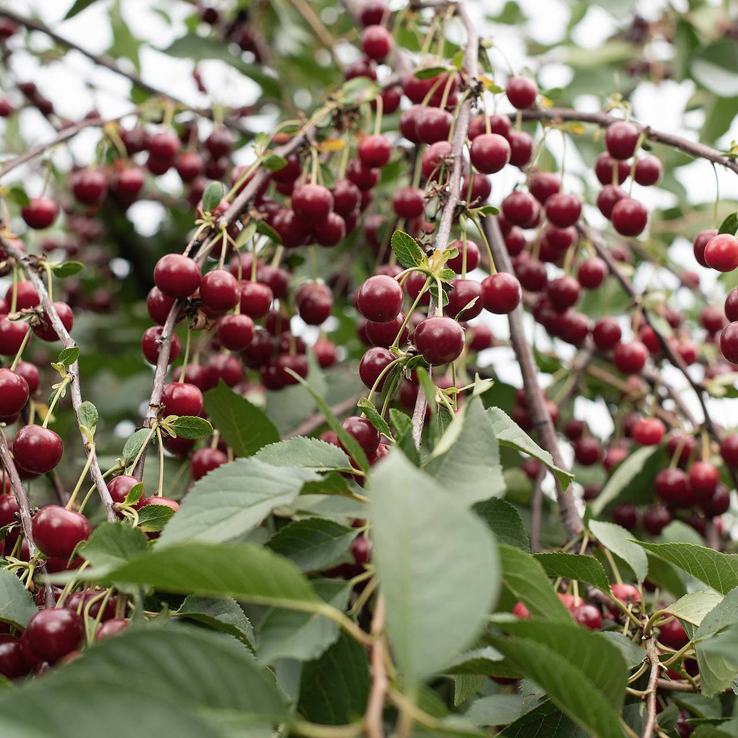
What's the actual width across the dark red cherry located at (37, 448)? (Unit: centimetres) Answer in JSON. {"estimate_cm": 1.9}
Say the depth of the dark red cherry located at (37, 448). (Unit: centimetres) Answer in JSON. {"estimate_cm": 47.0}
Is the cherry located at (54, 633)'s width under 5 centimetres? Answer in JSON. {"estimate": true}
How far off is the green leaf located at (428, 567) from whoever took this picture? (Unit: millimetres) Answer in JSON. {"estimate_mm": 320}
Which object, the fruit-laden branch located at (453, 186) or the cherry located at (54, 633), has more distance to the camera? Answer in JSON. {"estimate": "fruit-laden branch"}
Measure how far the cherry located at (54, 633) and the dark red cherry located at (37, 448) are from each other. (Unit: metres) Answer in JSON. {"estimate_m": 0.102}
